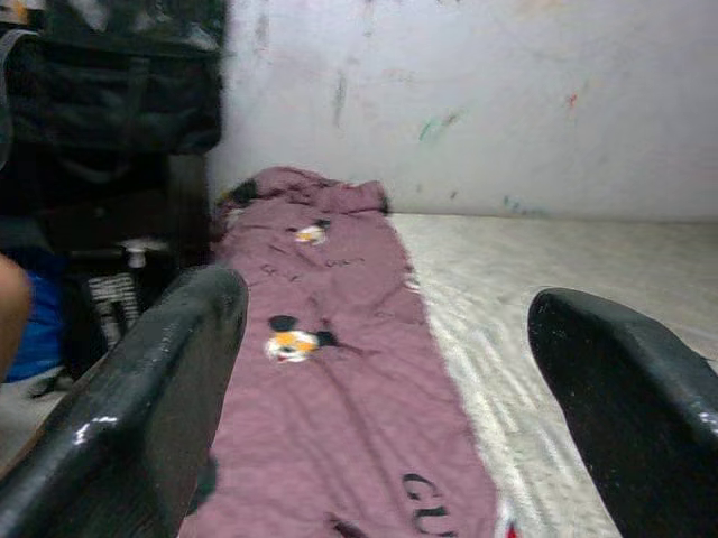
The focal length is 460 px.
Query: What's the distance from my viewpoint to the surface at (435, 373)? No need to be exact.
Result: Maybe 71 cm.
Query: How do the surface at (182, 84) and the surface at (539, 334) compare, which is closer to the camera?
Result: The surface at (539, 334) is closer.
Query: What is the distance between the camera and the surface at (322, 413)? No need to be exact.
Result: I'd estimate 63 cm.
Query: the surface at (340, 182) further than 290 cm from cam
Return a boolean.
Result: False
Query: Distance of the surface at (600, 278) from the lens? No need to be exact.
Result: The surface at (600, 278) sits about 114 cm away.
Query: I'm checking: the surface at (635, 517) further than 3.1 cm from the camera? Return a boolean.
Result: True
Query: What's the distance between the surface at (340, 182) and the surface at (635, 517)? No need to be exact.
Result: I get 140 cm.
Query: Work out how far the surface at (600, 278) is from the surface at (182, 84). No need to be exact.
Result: That's roughly 107 cm.
